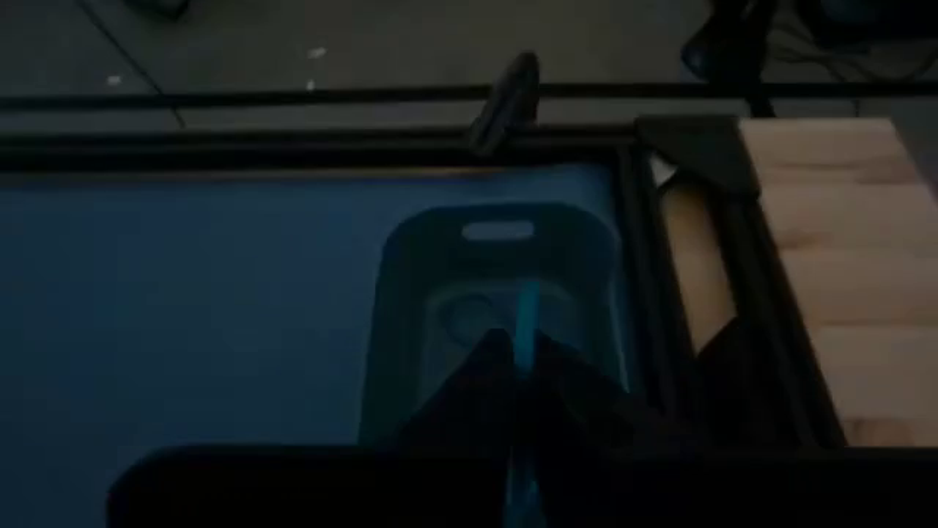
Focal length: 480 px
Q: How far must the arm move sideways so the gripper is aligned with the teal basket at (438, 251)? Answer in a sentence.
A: The horizontal offset in the image from the tool tip to the teal basket at (438, 251) is 2.8 cm to the left.
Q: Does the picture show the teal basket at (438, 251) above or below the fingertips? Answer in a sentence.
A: The teal basket at (438, 251) appears above the fingertips in the picture.
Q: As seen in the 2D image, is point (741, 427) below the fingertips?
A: Yes.
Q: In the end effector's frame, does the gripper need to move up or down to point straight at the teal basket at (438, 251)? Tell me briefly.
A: Move the gripper down.
